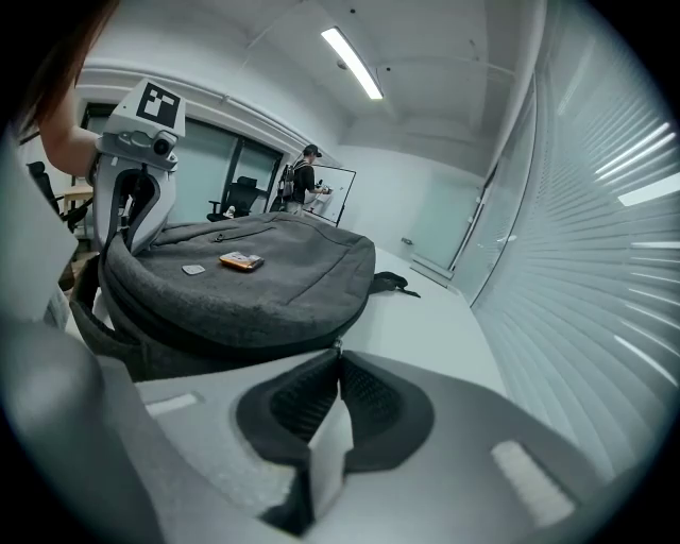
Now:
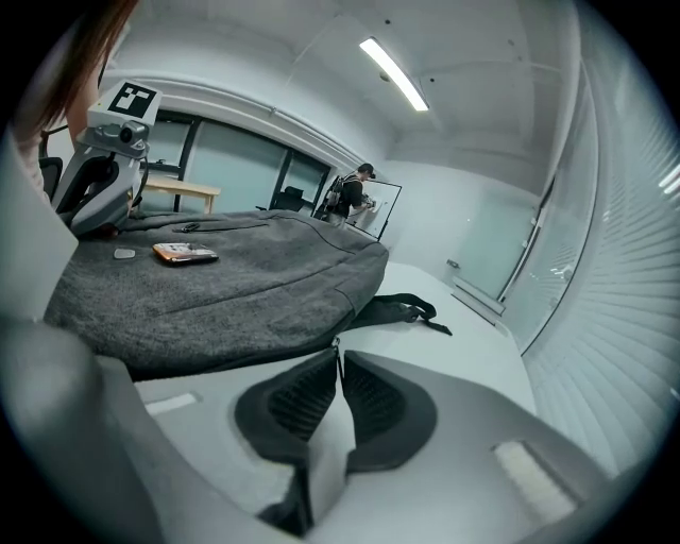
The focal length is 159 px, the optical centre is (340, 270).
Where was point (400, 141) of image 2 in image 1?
[352, 127]
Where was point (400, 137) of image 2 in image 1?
[352, 122]
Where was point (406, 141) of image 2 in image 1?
[359, 127]
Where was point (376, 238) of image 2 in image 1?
[335, 223]
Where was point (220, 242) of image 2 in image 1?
[252, 248]
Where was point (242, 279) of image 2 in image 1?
[302, 274]
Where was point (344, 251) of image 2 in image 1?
[343, 245]
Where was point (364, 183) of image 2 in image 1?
[316, 168]
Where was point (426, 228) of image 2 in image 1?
[381, 211]
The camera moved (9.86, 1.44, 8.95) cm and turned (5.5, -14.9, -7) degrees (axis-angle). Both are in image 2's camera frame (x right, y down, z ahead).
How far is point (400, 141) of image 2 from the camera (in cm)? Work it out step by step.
In image 1: (352, 127)
Lens distortion: too large to triangulate
Depth by eye ≈ 304.2 cm
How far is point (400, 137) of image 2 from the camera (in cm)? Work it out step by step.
In image 1: (352, 122)
Lens distortion: too large to triangulate
Depth by eye ≈ 303.3 cm
